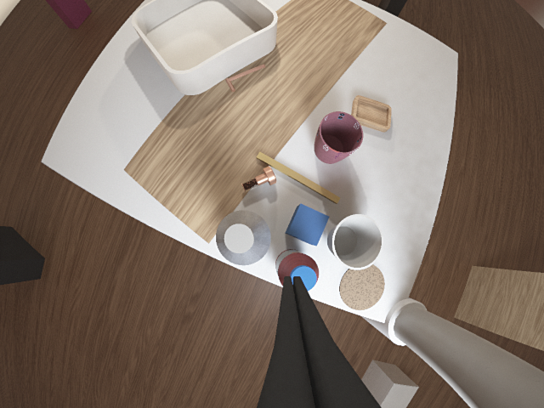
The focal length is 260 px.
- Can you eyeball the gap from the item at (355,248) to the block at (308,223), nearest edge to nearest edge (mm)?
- 13 millimeters.
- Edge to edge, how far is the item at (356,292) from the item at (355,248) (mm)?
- 19 millimeters.
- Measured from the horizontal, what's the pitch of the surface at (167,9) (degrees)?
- 90 degrees.
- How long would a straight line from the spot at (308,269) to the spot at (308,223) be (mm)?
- 109 millimeters.
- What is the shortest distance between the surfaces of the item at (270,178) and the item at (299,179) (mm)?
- 6 millimeters.
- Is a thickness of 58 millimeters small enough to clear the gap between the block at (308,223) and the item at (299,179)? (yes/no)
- No.
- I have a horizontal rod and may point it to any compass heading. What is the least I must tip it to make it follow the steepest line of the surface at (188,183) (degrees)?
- 0 degrees.
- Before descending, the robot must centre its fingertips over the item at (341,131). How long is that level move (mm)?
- 201 millimeters.
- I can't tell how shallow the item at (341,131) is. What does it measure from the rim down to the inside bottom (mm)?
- 79 millimeters.
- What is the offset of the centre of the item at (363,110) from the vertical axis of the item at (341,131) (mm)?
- 117 millimeters.
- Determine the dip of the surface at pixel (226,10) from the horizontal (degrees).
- 0 degrees.
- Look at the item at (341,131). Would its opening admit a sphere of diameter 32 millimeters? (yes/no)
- Yes.
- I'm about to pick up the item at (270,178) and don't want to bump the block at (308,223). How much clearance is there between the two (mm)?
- 52 millimeters.
